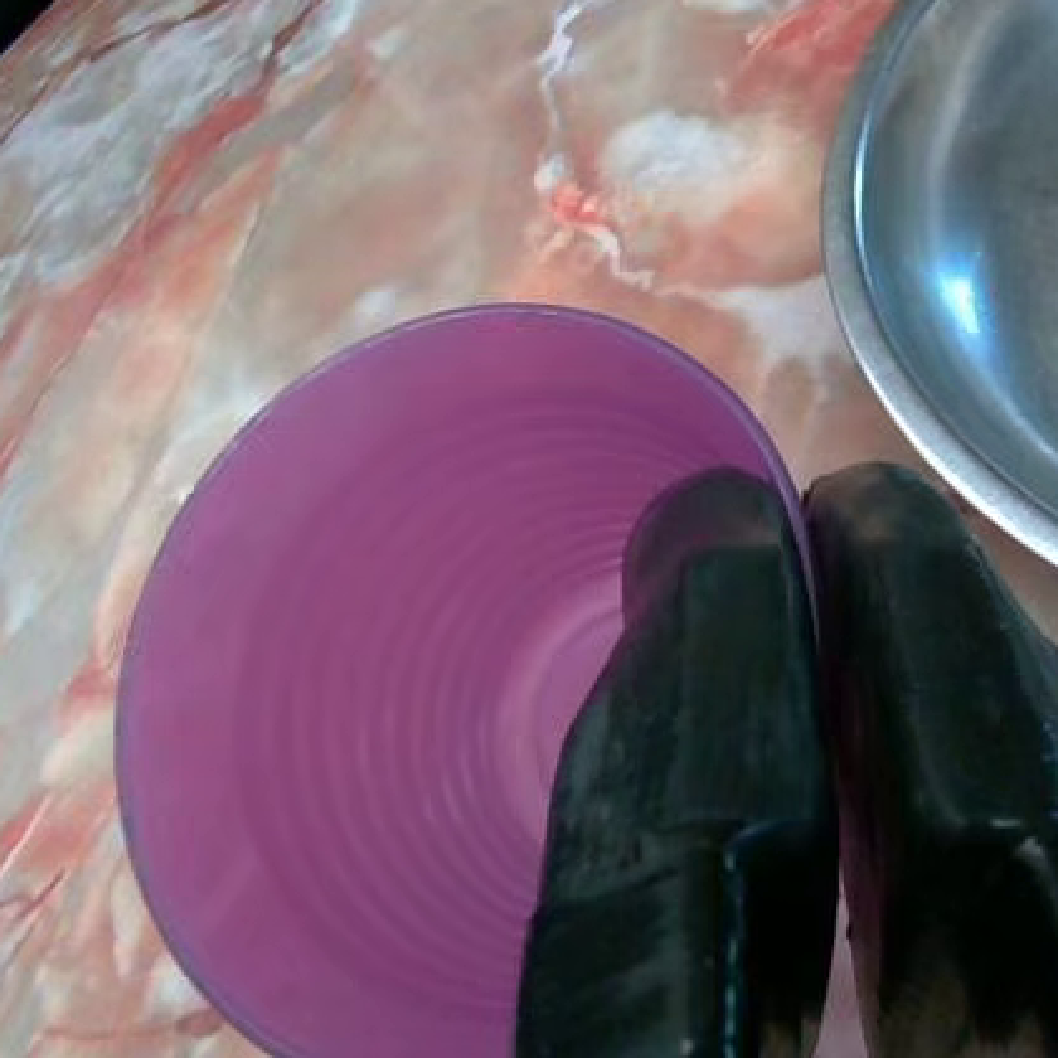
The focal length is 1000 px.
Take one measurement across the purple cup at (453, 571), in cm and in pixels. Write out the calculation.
Physical size ~ 8.6 cm
Edge pixels: (224, 1013), (589, 312)
Apparent size = sqrt((589 - 224)**2 + (1013 - 312)**2) = 790 px
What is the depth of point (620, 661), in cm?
7.2
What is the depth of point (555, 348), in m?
0.131
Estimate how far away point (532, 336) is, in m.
0.130
